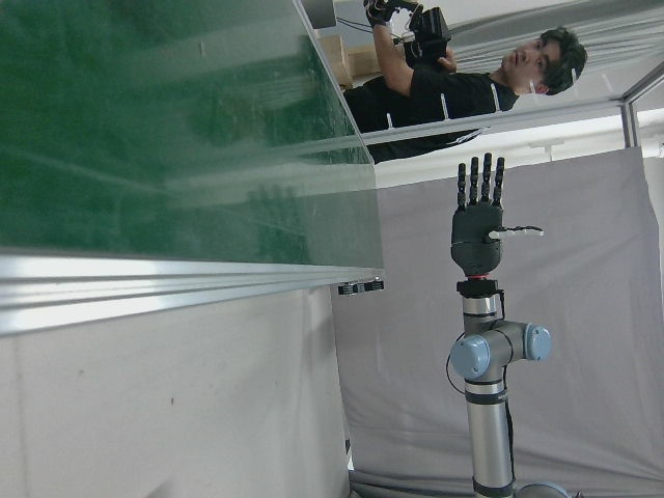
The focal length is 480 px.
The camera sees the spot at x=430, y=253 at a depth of 146.1 centimetres.
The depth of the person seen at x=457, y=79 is 159.2 centimetres.
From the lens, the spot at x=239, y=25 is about 28.1 centimetres away.
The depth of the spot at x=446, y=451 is 143.3 centimetres.
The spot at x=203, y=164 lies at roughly 21.5 centimetres from the camera.
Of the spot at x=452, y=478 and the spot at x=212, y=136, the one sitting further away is the spot at x=452, y=478.
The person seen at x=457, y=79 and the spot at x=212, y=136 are 153.1 centimetres apart.
